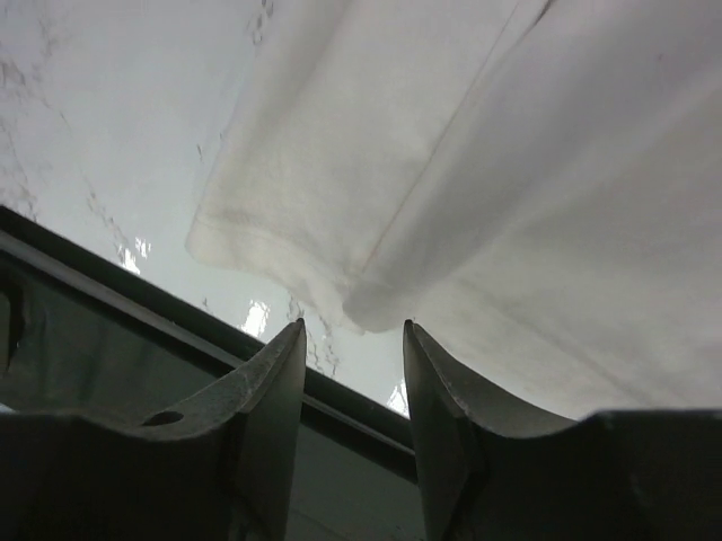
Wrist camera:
Input: What's the camera's distance to pixel <219, 106>?
Output: The depth of pixel <219, 106> is 18.4 centimetres.
Input: how far is it pixel <478, 158> to pixel <63, 58>
Output: The Euclidean distance from pixel <478, 158> to pixel <63, 58> measures 18.5 centimetres.
Input: What's the camera's distance to pixel <21, 116>?
Output: Along the camera's viewing axis, pixel <21, 116> is 21.0 centimetres out.
Input: I'd like the distance from the camera to pixel <63, 58>.
Output: Pixel <63, 58> is at a depth of 19.2 centimetres.
Input: I need to know: is pixel <446, 303> over 9 centimetres from the camera?
Output: Yes
Input: How much distance separates the camera from pixel <157, 120>?
Output: From the lens, pixel <157, 120> is about 19.3 centimetres away.
